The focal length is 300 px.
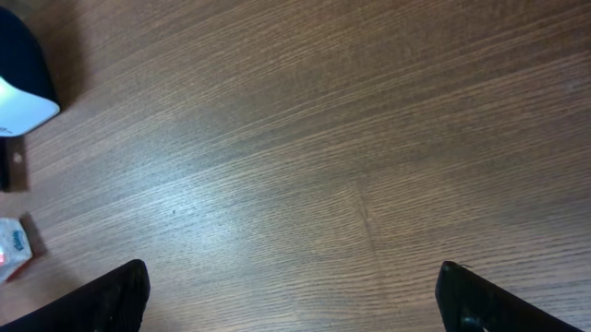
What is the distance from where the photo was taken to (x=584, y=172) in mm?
190

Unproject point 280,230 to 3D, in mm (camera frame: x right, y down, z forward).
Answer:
(-10, 54, 250)

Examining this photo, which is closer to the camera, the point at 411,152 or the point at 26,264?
the point at 411,152

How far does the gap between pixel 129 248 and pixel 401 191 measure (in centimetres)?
26.2

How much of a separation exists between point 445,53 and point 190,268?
0.908ft

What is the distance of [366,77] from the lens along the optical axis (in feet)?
0.748

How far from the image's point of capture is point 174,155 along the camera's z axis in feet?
0.914

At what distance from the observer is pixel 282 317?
9.88 inches

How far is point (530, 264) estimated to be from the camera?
199 millimetres

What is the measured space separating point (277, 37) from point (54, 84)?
25.8 centimetres

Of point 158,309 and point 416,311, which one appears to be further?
point 158,309

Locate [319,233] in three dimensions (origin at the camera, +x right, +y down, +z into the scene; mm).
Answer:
(22, 55, 240)

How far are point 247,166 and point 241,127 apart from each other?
3.4cm

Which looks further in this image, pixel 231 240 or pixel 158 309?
pixel 158 309

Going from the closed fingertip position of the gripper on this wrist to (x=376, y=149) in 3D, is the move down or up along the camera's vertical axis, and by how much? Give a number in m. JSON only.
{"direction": "up", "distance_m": 0.047}

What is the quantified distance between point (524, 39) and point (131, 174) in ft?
1.119

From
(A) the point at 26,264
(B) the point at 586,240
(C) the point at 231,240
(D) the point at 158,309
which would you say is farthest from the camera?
(A) the point at 26,264

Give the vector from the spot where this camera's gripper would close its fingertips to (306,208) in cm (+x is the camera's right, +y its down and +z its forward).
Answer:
(1.1, 0.1, 14.9)

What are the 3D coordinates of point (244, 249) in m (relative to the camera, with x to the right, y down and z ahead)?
(-0.042, 0.073, 0.260)

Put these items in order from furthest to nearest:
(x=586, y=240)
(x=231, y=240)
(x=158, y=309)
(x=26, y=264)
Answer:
(x=26, y=264)
(x=158, y=309)
(x=231, y=240)
(x=586, y=240)

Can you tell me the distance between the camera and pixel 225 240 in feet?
0.870

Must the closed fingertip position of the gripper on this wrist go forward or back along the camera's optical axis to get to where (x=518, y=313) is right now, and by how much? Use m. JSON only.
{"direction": "back", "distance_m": 0.032}

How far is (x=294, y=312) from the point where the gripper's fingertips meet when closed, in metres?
0.176

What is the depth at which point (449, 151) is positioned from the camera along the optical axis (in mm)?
212

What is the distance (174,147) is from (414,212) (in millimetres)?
215

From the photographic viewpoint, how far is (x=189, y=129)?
27.4 centimetres

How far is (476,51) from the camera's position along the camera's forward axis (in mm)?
206
